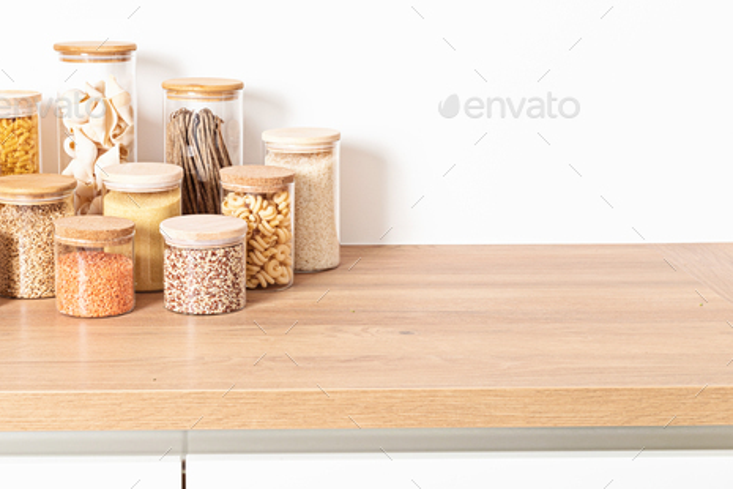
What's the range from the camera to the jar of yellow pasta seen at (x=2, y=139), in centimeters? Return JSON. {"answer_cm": 174.1}
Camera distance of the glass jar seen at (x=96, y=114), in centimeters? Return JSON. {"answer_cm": 176.3}
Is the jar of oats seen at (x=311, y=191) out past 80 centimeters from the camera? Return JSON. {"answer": true}
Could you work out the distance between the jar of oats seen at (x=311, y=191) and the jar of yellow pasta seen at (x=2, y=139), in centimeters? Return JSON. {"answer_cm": 38.0}
